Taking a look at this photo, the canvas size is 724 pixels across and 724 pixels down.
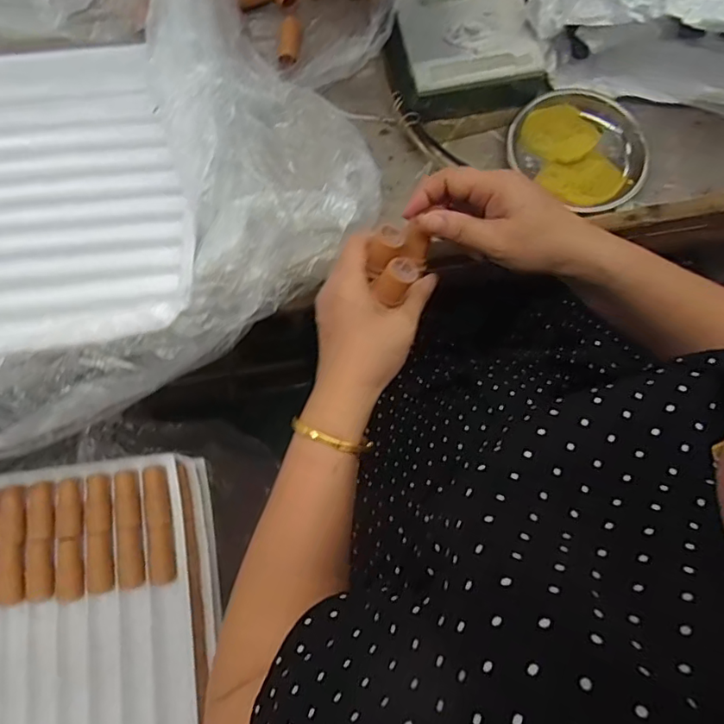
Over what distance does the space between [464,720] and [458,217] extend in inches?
11.83

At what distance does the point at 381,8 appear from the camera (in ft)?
1.80

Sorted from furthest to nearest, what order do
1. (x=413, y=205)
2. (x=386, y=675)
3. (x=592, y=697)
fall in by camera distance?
1. (x=413, y=205)
2. (x=386, y=675)
3. (x=592, y=697)

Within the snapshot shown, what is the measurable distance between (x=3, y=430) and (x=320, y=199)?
12.33 inches

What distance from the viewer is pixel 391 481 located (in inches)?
16.54

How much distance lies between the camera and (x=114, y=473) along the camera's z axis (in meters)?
0.58

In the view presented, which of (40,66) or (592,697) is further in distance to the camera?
(40,66)

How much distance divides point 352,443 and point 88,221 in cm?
33.2

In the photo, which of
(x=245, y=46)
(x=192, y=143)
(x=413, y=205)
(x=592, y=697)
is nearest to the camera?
(x=592, y=697)

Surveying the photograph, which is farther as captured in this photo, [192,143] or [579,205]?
[579,205]

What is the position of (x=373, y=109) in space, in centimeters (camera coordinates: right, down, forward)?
(1.0, -25.5, 55.3)

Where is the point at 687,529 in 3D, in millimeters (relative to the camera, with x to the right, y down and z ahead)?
(116, 60, 209)

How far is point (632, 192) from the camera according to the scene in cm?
53.9

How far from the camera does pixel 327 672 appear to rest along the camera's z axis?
215 mm

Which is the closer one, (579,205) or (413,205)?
(413,205)

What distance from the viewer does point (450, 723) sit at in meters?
0.15

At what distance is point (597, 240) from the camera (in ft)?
1.29

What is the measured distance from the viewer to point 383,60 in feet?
1.85

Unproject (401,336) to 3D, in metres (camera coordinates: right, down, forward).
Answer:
(0.026, -0.018, 0.377)

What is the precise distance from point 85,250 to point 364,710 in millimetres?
441

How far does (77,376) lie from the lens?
0.41 metres

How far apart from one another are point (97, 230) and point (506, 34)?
16.76 inches

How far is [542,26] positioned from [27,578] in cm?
73.0
